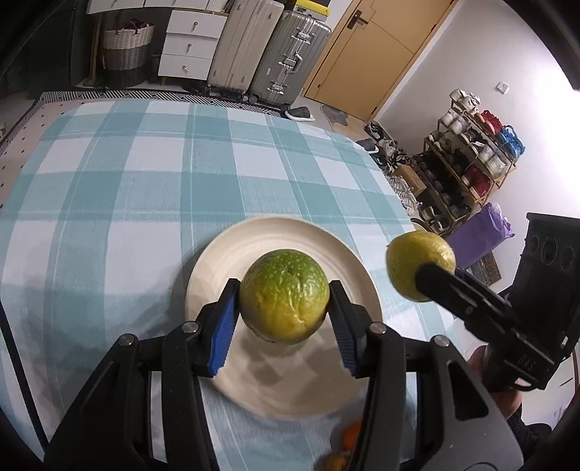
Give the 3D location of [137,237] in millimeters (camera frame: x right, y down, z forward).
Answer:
(-143, 10, 185)

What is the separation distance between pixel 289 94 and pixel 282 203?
1423 mm

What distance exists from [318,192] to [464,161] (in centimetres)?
161.5

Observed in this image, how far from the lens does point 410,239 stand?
0.417 feet

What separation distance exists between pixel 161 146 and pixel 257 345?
0.274 m

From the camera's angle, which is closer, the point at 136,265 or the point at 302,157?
the point at 136,265

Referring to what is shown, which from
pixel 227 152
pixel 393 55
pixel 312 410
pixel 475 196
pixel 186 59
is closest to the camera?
pixel 312 410

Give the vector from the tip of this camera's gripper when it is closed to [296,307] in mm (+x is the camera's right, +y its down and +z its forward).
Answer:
(6, 1, -37)

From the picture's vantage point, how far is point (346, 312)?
0.309ft

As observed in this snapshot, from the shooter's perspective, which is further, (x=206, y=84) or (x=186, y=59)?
(x=206, y=84)

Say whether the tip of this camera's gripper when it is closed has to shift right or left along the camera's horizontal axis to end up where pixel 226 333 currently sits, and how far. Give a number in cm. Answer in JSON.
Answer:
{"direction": "left", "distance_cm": 2.5}

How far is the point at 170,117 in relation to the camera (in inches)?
11.84

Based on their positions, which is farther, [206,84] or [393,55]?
[393,55]

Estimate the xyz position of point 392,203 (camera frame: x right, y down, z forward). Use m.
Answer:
(0.225, -0.050, 0.424)

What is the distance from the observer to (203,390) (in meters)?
0.136

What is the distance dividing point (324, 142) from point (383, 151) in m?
1.599

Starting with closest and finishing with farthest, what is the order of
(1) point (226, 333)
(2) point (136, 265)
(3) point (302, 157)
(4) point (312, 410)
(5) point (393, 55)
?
(1) point (226, 333) → (4) point (312, 410) → (2) point (136, 265) → (3) point (302, 157) → (5) point (393, 55)

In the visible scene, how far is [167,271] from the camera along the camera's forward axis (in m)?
0.182

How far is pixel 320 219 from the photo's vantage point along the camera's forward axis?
0.303m

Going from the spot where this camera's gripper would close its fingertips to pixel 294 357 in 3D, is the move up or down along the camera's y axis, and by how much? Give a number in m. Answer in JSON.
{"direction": "down", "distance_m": 0.085}

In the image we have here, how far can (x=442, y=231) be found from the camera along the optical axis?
135.3 centimetres

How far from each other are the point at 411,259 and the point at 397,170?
159.0cm

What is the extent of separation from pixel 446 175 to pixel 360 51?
1373mm

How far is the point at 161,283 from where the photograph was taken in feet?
0.568

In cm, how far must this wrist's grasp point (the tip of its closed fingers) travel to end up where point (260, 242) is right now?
10.3

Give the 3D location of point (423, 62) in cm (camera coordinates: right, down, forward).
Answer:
(148.5, -175.3, 152.5)

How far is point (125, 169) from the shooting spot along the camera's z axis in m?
0.217
